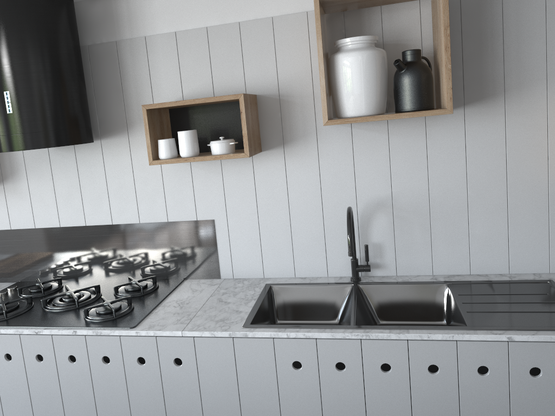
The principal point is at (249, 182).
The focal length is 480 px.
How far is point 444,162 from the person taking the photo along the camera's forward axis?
6.64 ft

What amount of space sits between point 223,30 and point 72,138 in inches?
32.3

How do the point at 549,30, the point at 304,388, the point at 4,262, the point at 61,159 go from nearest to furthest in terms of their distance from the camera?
1. the point at 304,388
2. the point at 549,30
3. the point at 61,159
4. the point at 4,262

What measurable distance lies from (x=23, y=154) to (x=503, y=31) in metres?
2.32

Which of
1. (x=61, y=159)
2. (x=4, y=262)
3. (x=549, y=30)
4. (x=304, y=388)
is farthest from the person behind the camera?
(x=4, y=262)

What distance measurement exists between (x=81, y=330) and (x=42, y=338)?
19 cm

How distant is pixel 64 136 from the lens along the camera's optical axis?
2065 mm

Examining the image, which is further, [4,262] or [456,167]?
[4,262]

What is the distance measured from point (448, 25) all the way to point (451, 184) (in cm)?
68

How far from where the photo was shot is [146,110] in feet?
6.70

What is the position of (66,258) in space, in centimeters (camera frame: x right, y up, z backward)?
(-97, -40, -253)

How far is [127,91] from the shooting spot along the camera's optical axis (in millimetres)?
2309

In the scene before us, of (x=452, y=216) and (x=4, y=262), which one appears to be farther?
(x=4, y=262)

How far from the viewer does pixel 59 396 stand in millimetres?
1974

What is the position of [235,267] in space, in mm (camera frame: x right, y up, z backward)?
(-68, -414, -2319)

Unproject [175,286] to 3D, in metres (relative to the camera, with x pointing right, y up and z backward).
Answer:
(-0.35, -0.50, -2.28)

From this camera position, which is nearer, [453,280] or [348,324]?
[348,324]

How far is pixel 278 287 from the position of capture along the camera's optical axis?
2.17 m

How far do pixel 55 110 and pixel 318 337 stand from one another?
1.41 meters

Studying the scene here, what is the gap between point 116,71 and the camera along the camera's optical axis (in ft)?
7.57

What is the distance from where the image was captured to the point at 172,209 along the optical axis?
92.5 inches

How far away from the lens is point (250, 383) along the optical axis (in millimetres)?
1761

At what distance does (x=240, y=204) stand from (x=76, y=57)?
100cm
